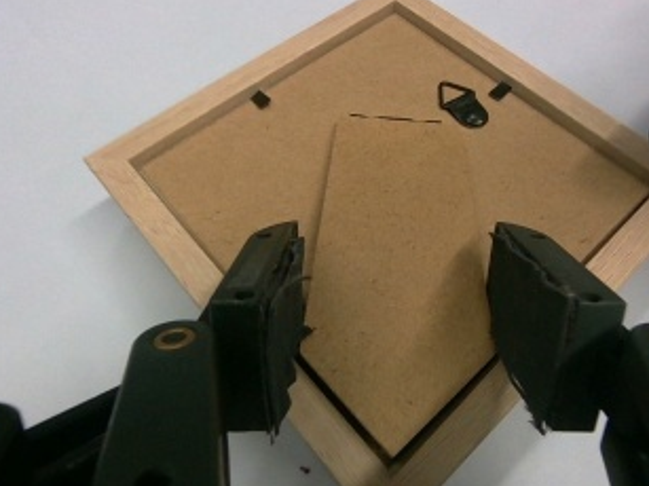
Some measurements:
- the point at (318,290) camera distance: 93 mm
- the fold-out stand seen at (402,254) observed depth: 97 mm
- the point at (174,229) depth: 117 mm
